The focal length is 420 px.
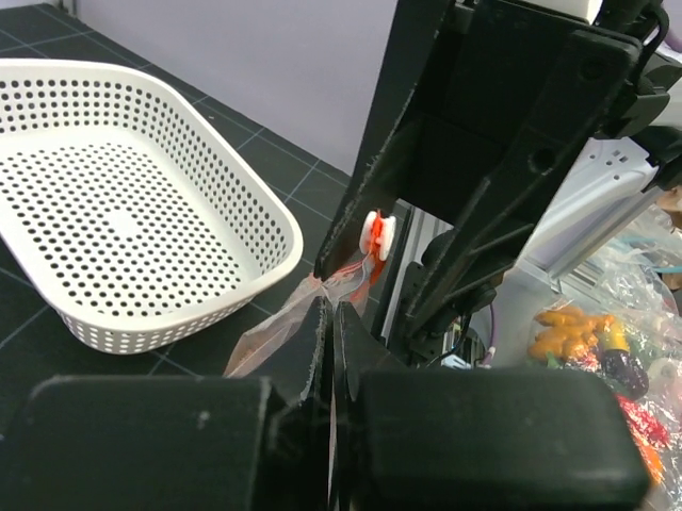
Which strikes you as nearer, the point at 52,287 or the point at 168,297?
the point at 52,287

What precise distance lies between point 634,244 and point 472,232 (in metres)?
0.888

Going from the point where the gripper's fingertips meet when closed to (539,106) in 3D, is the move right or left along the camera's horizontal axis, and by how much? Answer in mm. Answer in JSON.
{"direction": "right", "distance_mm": 71}

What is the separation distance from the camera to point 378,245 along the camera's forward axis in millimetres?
162

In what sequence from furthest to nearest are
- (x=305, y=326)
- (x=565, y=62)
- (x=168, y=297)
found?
1. (x=168, y=297)
2. (x=565, y=62)
3. (x=305, y=326)

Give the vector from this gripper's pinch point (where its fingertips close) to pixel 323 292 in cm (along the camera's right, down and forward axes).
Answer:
(-0.4, -0.5, 1.3)

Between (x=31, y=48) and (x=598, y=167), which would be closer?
(x=598, y=167)

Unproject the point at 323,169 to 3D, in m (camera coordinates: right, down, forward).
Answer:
(-0.031, -0.148, 0.705)

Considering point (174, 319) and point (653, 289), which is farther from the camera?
point (653, 289)

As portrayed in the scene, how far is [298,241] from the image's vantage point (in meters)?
0.425

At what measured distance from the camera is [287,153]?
2.265 feet

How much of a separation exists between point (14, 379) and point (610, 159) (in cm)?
58.5

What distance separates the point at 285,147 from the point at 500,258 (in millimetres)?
568

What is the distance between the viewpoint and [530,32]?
0.147 m

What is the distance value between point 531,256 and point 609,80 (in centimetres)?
68.4

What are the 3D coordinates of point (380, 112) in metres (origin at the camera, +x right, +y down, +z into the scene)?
(0.015, -0.058, 0.166)

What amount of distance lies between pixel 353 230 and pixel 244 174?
331 millimetres

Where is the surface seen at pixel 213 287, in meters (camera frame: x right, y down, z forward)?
(-0.136, 0.032, 0.445)

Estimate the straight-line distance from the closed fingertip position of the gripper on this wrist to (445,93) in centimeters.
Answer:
10.1

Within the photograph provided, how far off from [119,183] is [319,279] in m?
0.414

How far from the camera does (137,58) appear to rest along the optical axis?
694 millimetres

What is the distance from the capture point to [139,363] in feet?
1.188

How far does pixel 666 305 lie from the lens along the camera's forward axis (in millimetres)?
811

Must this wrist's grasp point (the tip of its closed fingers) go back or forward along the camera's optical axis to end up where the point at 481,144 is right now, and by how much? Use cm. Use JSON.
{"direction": "forward", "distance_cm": 2.6}

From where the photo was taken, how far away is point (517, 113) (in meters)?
0.160

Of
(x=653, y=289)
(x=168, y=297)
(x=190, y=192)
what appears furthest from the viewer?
(x=653, y=289)

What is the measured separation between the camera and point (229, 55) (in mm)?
711
